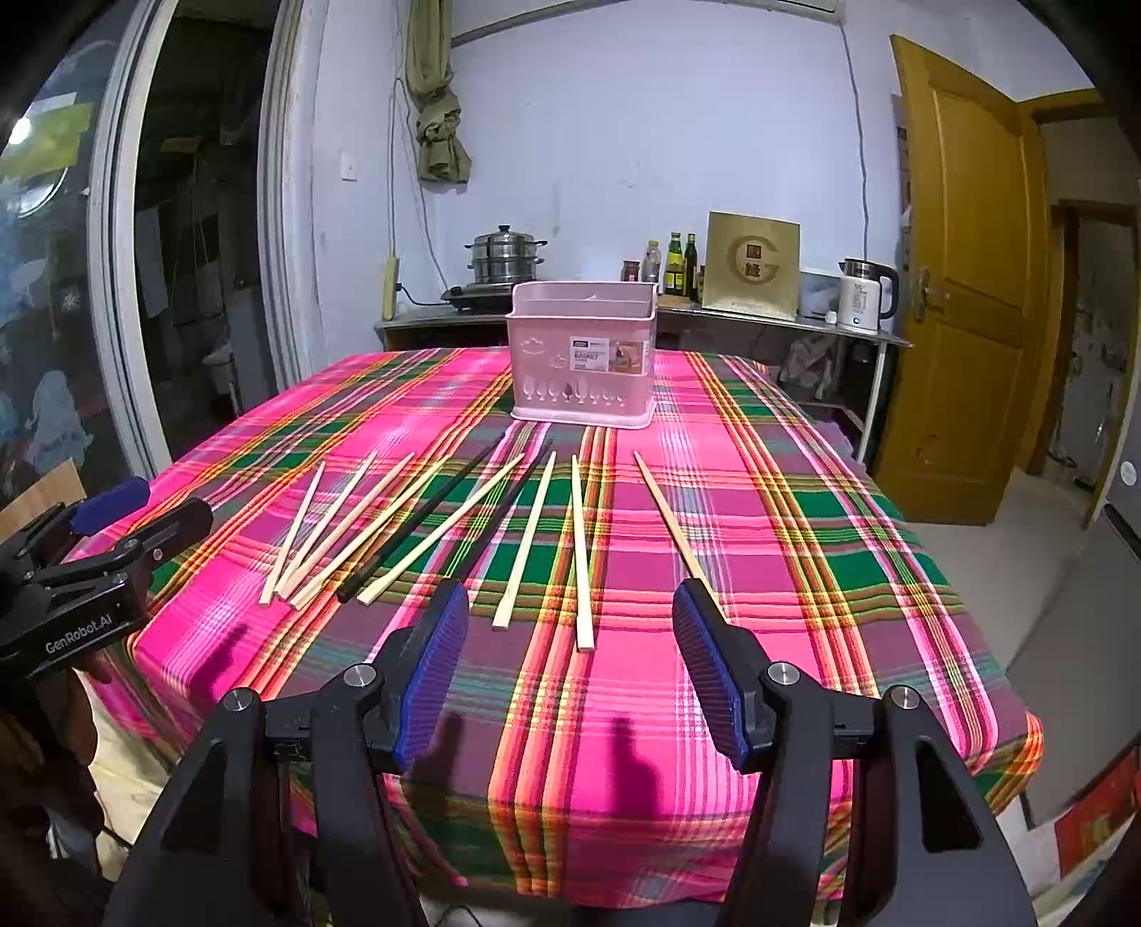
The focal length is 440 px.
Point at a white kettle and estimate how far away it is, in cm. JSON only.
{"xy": [861, 291], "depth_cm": 102.6}
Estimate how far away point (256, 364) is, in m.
1.56
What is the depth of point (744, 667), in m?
0.08
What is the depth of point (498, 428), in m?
0.43
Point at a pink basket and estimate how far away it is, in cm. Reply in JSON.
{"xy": [580, 339], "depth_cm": 40.1}
